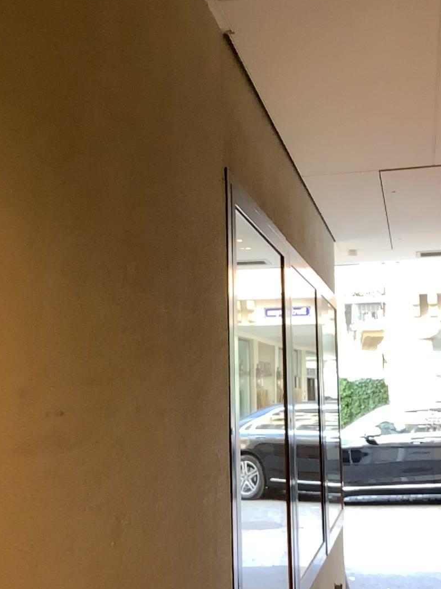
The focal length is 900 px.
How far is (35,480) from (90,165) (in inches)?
22.9

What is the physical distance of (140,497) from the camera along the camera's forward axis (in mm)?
1827

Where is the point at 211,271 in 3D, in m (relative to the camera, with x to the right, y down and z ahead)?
(-0.02, -0.06, 2.49)

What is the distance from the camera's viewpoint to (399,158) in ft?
14.2

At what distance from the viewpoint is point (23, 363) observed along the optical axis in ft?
4.32

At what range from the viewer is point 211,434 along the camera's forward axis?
7.96ft

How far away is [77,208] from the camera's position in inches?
61.2

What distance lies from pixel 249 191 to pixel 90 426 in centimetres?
187

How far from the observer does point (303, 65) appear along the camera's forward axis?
3.05 m

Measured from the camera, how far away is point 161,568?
1956 millimetres

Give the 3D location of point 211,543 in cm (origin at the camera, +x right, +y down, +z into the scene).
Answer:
(-2, 65, 236)

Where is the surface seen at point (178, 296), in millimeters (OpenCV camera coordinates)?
(-103, 4, 2181)

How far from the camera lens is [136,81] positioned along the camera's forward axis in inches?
75.1

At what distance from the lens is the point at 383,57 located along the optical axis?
298 cm
